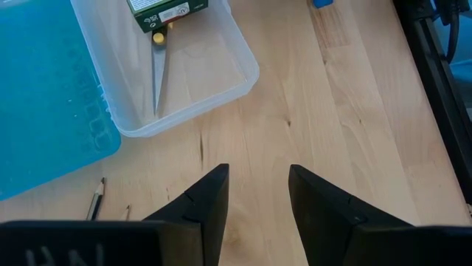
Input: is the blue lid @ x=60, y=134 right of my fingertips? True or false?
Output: False.
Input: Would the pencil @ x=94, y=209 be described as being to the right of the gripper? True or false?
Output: False.
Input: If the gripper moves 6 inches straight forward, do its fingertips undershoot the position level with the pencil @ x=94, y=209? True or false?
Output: False.
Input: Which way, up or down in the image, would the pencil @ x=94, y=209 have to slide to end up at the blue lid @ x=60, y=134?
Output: up
